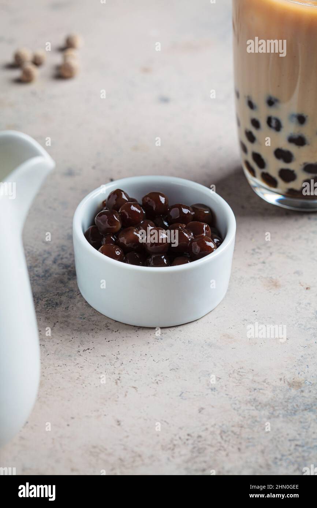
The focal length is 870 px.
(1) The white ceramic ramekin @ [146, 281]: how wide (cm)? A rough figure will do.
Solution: 7 cm
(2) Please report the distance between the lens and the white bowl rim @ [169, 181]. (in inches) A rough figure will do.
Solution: 17 in
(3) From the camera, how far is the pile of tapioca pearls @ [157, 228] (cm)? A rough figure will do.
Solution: 38 cm
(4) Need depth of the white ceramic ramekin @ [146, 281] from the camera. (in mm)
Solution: 367 mm
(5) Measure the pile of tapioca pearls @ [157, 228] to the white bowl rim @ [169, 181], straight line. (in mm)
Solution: 46 mm
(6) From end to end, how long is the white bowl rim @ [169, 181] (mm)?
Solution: 73 mm
